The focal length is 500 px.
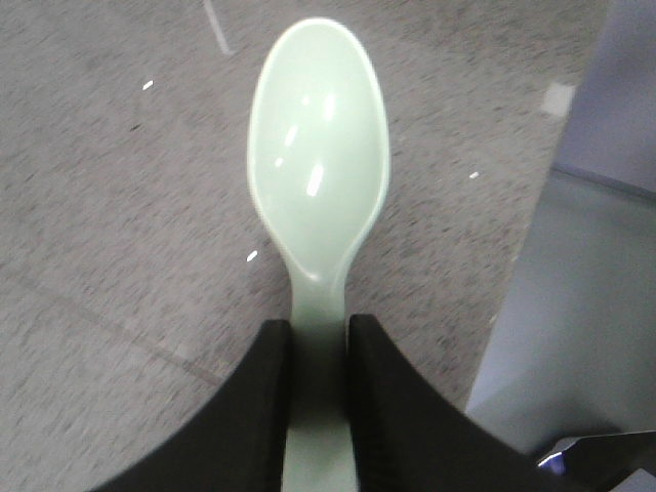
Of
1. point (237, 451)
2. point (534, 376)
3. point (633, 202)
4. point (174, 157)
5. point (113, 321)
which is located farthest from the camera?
point (633, 202)

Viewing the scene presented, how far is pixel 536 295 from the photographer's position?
1150 mm

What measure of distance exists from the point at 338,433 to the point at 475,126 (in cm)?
27.6

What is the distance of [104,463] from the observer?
27.1cm

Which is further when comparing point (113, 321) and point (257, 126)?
point (113, 321)

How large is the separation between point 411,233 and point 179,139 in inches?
6.74

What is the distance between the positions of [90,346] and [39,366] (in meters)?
0.031

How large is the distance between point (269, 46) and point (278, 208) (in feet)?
0.962

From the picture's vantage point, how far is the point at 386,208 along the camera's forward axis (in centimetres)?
31.8

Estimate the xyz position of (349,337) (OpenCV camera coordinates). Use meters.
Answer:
(0.007, 0.024, 0.107)

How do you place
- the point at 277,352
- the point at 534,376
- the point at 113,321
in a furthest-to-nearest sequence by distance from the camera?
the point at 534,376 → the point at 113,321 → the point at 277,352

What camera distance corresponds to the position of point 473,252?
303mm

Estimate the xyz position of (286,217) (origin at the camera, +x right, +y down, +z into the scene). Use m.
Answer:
(-0.006, -0.002, 0.116)

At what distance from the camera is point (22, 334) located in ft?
1.006

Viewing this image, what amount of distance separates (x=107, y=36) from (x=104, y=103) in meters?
0.065

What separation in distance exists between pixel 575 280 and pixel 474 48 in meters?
0.948

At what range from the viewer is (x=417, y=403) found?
80mm

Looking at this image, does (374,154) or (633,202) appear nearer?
(374,154)

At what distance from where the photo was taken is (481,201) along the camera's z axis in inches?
12.44

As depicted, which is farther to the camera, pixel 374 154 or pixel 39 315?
pixel 39 315

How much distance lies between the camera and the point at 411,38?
0.371 m

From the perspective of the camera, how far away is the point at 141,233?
32.7 centimetres

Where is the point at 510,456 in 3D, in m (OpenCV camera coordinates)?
(0.025, 0.030, 0.065)
